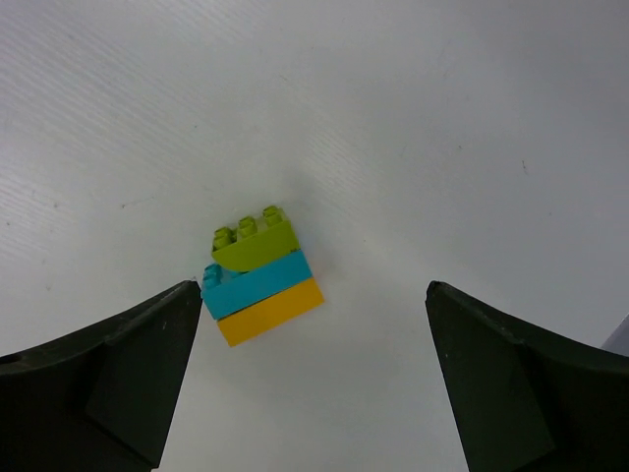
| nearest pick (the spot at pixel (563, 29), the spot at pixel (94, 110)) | The spot at pixel (94, 110). |
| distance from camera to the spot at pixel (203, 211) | 0.24 m. |
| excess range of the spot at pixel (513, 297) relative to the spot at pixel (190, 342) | 0.16 m. |
